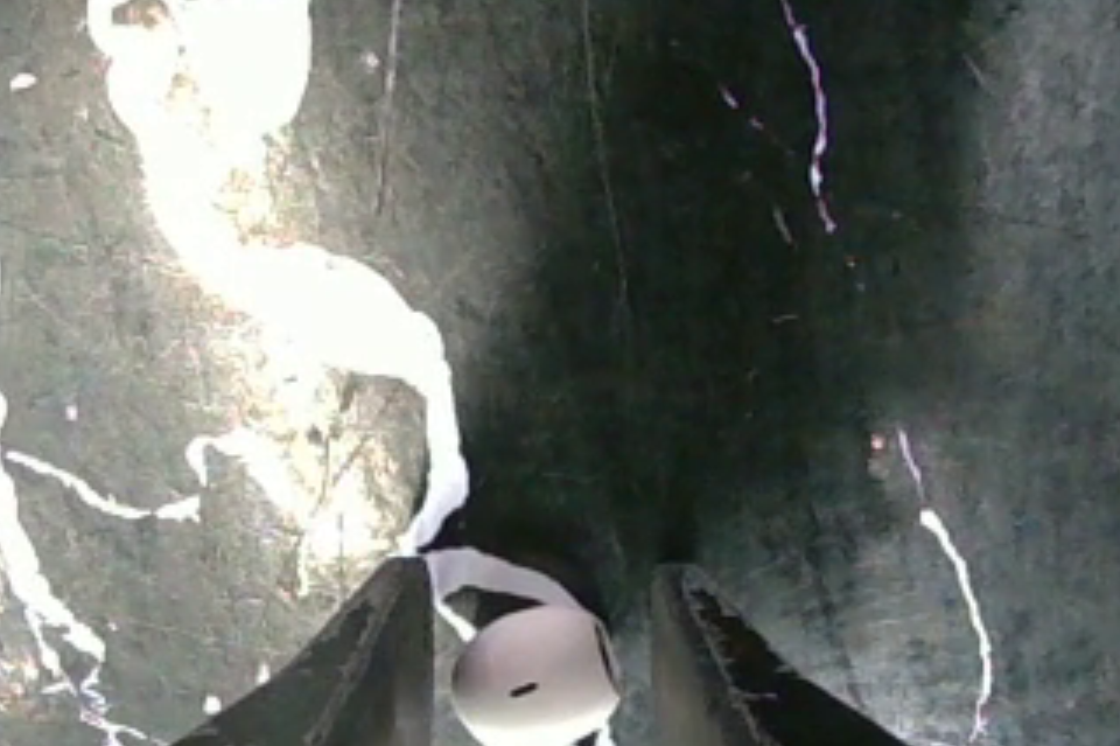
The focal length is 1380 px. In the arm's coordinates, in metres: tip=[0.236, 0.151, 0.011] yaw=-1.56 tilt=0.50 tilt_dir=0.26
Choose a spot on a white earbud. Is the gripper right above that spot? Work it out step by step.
White earbud: pixel (530, 684)
Going straight down, the gripper lands at: (537, 579)
Offset right in the picture ≈ 0.000 m
Offset up in the picture ≈ -0.010 m
Picture right, in the arm's axes = (cos(yaw), sin(yaw)) = (cos(-1.56), sin(-1.56)) = (0.011, -1.000)
Picture up, in the arm's axes = (-sin(yaw), cos(yaw)) = (1.000, 0.011)
Move = offset right × picture right + offset up × picture up = 0.000 × (0.011, -1.000) + (-0.010) × (1.000, 0.011) = (-0.010, 0.000) m
Target = tip + move = (0.236, 0.151) + (-0.010, 0.000) = (0.226, 0.151) m
Distance to move = √((-0.010)² + 0.000²) = 0.010 m
Lined up (within 0.02 m)? 0.010 < 0.02, so yes
